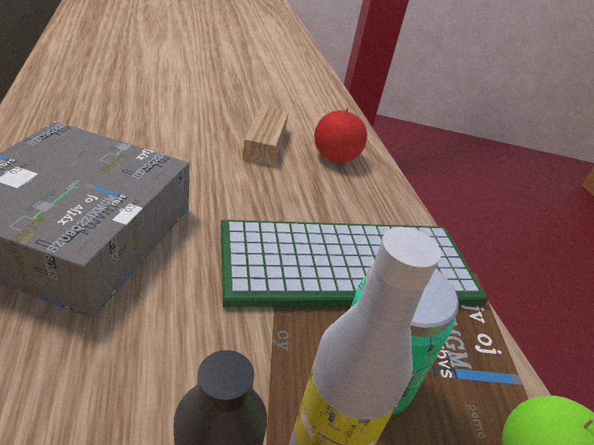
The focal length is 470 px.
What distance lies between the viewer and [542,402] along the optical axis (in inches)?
14.58

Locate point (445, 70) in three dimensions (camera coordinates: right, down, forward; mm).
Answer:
(828, -852, 2602)

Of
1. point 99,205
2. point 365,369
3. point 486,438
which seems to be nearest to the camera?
point 365,369

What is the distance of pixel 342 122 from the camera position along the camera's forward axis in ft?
2.287

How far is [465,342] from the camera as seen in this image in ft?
1.620

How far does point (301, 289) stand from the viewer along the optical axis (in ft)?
1.621

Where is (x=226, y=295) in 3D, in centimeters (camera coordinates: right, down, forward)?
(-7.2, 7.5, 47.5)

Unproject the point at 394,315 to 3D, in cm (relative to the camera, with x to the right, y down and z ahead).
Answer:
(5.2, 4.9, 24.5)

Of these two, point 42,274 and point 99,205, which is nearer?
point 42,274

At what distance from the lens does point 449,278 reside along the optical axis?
54.6 centimetres

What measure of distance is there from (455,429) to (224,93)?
69.2 cm

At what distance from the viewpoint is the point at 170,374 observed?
16.24 inches

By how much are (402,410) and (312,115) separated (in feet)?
1.918

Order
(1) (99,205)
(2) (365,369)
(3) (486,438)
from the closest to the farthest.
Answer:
1. (2) (365,369)
2. (3) (486,438)
3. (1) (99,205)

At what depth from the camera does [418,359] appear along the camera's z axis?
35.5 centimetres

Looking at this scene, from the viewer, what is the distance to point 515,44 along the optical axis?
2.463 metres

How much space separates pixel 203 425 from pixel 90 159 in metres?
0.374

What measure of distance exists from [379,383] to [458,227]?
188.5 centimetres

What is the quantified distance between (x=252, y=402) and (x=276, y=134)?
50.8cm

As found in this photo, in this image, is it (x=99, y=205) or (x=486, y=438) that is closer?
(x=486, y=438)

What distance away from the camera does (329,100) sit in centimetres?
93.1

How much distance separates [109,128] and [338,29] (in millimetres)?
2132
